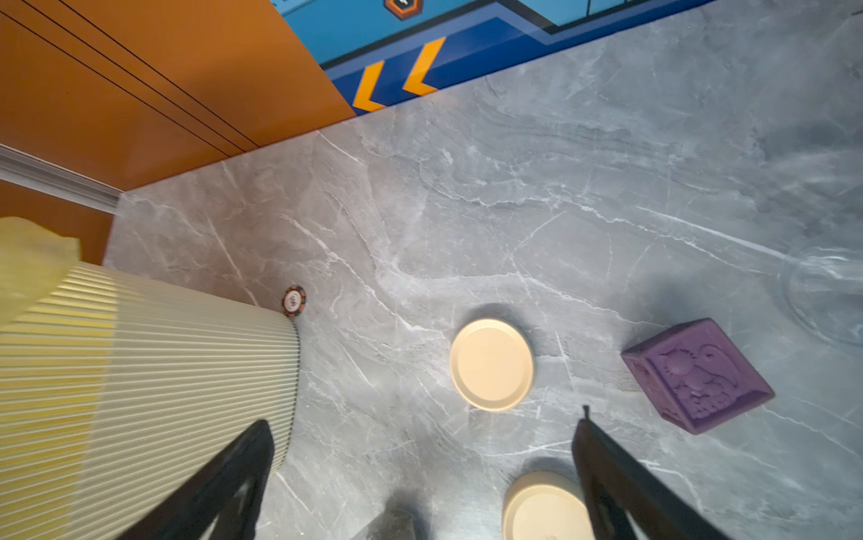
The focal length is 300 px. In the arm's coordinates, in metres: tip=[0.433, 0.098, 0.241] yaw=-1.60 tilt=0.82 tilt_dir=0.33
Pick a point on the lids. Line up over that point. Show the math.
Lids: at (491, 364)
Going straight down, the gripper lands at: (502, 385)
Offset right in the image ≈ -0.009 m
Offset up in the image ≈ 0.018 m
Image right, in the arm's axes = (cos(yaw), sin(yaw)) = (cos(-1.60), sin(-1.60)) = (-0.029, -1.000)
Image up, in the arm's axes = (-sin(yaw), cos(yaw)) = (1.000, -0.029)
Move = offset right · image right + offset up · image up = -0.009 · (-0.029, -1.000) + 0.018 · (1.000, -0.029) = (0.018, 0.008) m
New position = tip + move = (0.433, 0.098) + (0.018, 0.008) = (0.451, 0.106) m
Distance to move = √(0.018² + 0.008²) = 0.01970 m
Lined up before the move (within 0.02 m)? 0.01970 < 0.02, so yes
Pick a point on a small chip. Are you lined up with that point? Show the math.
Small chip: at (294, 301)
Going straight down, the gripper lands at: (502, 385)
Offset right in the image ≈ -0.274 m
Offset up in the image ≈ 0.091 m
Image right, in the arm's axes = (cos(yaw), sin(yaw)) = (cos(-1.60), sin(-1.60)) = (-0.029, -1.000)
Image up, in the arm's axes = (-sin(yaw), cos(yaw)) = (1.000, -0.029)
Move = offset right · image right + offset up · image up = -0.274 · (-0.029, -1.000) + 0.091 · (1.000, -0.029) = (0.099, 0.271) m
New position = tip + move = (0.433, 0.098) + (0.099, 0.271) = (0.532, 0.369) m
Distance to move = √(0.099² + 0.271²) = 0.289 m
Lined up (within 0.02 m)? 0.289 ≥ 0.02, so no
